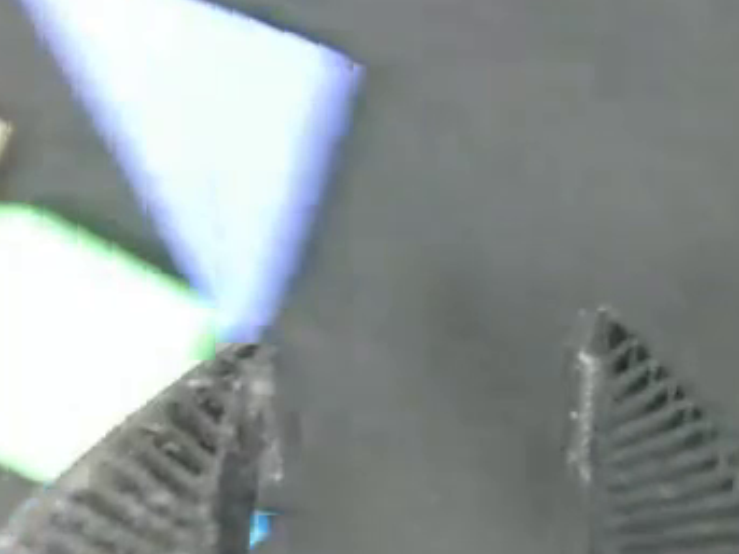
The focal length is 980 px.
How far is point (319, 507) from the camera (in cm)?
16.5
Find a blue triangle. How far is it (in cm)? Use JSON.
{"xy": [199, 111], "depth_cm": 15.1}
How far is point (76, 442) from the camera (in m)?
0.149
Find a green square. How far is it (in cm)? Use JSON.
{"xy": [39, 339], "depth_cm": 14.7}
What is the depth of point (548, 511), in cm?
17.1
